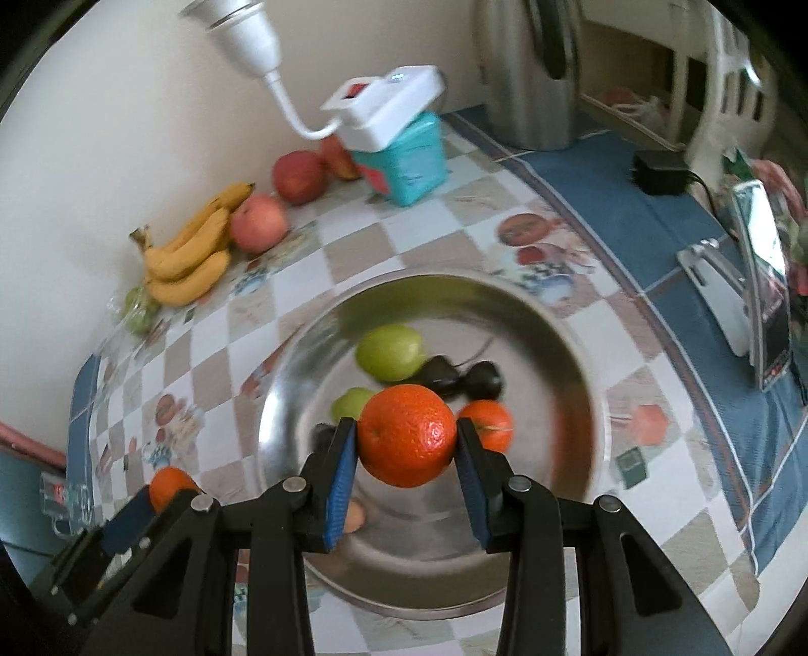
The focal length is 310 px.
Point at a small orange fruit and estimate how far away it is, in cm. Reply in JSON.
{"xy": [408, 431], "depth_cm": 10.2}
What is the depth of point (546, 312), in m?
0.18
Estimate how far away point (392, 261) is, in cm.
27.2
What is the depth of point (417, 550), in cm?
17.1
